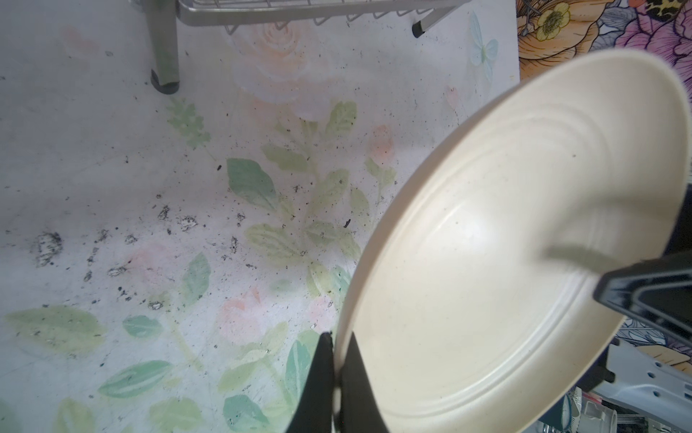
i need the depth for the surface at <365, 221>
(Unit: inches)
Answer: approximately 11.0 inches
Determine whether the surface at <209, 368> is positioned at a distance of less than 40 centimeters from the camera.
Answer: yes
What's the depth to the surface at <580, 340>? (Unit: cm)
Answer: approximately 15.7 centimeters
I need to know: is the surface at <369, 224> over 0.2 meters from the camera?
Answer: yes
